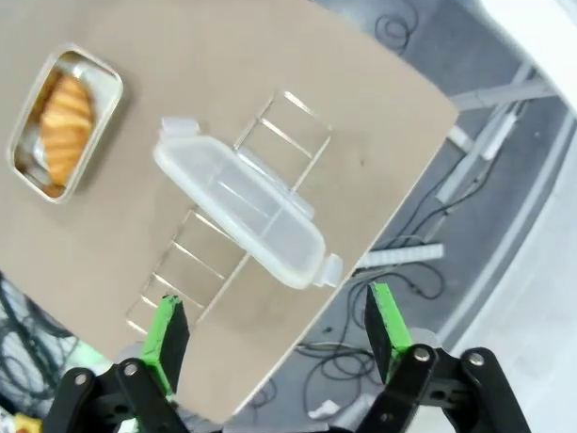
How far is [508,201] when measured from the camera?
144.0 centimetres

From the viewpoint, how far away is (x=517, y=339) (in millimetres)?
1239

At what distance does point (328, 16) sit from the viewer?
40.0 cm

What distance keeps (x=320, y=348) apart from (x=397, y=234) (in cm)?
62.7

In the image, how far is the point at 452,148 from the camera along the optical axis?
140.1cm

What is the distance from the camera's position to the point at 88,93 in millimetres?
401

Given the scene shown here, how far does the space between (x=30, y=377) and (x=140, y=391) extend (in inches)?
38.15

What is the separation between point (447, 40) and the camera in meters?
1.359

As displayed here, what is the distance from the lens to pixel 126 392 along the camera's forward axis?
0.081 m

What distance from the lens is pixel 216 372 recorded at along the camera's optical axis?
0.465 m

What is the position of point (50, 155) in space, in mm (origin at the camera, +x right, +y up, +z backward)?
(-340, 89, -400)

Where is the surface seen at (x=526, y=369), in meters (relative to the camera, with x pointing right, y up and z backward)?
(1.008, -0.638, -1.087)

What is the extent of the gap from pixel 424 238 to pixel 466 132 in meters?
0.537

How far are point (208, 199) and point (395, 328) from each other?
0.203 metres

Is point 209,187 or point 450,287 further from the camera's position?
point 450,287

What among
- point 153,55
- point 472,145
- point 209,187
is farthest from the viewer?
point 472,145

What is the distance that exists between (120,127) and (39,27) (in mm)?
263

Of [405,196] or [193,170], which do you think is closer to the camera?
[193,170]

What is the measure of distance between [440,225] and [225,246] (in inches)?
49.72

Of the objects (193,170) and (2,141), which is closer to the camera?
(193,170)

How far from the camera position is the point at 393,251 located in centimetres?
144.6

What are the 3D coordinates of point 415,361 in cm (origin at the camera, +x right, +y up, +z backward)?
(3.7, -4.2, -8.9)

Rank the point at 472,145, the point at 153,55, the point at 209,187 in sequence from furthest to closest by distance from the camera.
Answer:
the point at 472,145 → the point at 153,55 → the point at 209,187
